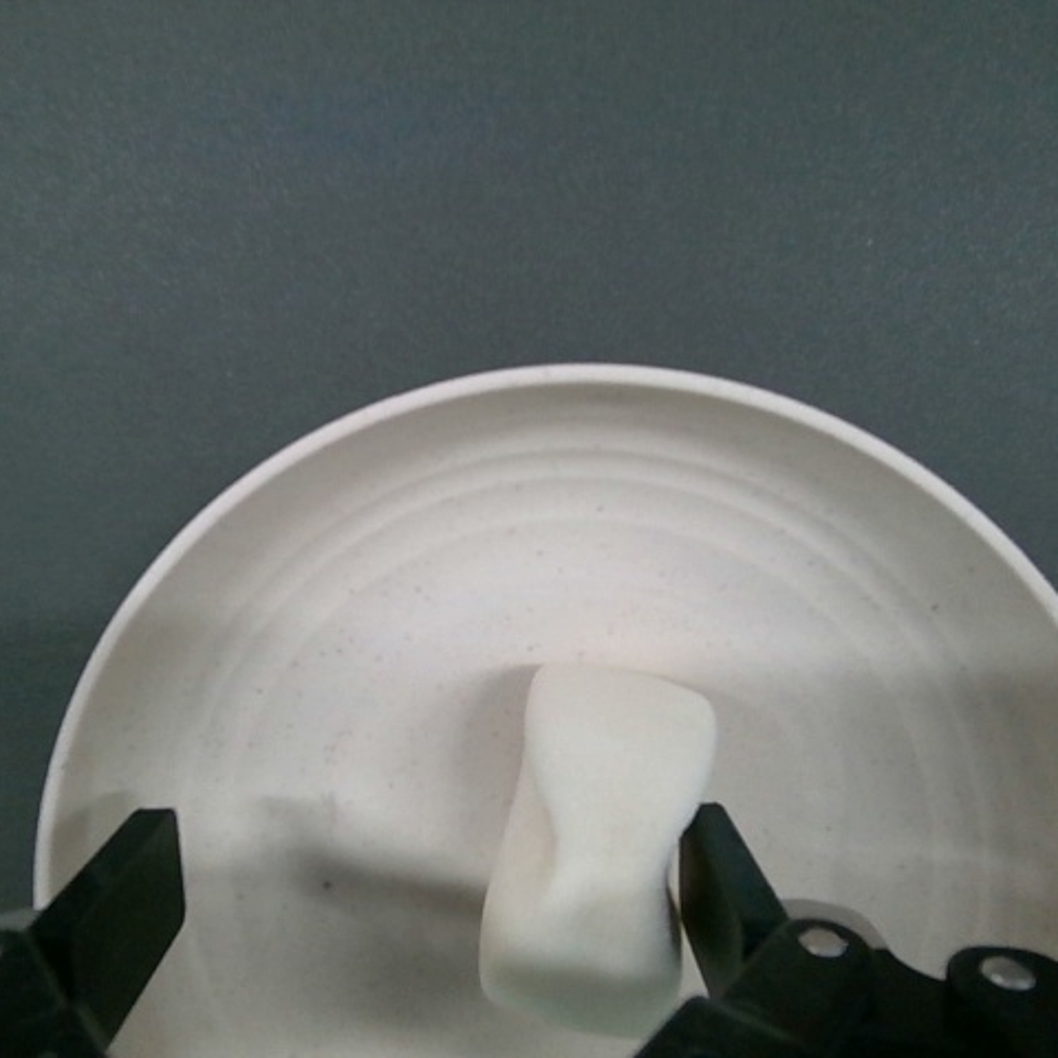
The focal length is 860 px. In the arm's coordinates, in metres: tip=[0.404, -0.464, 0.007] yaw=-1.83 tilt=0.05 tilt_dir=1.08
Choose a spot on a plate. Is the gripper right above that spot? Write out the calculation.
Plate: at (307, 682)
Where the gripper would land: (440, 833)
Error right in the picture ~ -0.026 m
Error up in the picture ~ 0.032 m
Picture right, in the arm's axes = (cos(yaw), sin(yaw)) = (cos(-1.83), sin(-1.83)) = (-0.256, -0.967)
Picture up, in the arm's axes = (-sin(yaw), cos(yaw)) = (0.967, -0.256)
Move = error right * picture right + error up * picture up = -0.026 * (-0.256, -0.967) + 0.032 * (0.967, -0.256) = (0.038, 0.017) m
New position = tip + move = (0.404, -0.464) + (0.038, 0.017) = (0.442, -0.447) m
Length of the move = sqrt(0.038**2 + 0.017**2) = 0.042 m
Lined up (within 0.02 m)? 0.042 >= 0.02, so no
